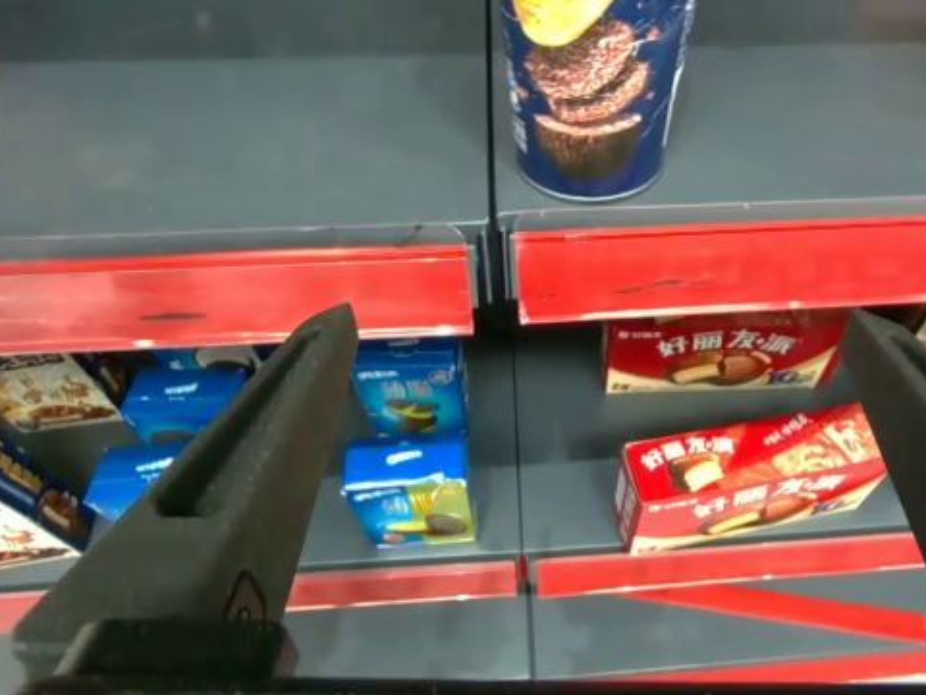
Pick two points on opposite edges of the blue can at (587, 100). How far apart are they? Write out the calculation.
True size: about 6.1 cm
Opposite edges: (512, 100), (672, 100)
Size in pixels = 672 - 512 = 160 px
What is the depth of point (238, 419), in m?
0.089
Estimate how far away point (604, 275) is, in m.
0.264
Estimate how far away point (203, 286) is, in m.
0.260
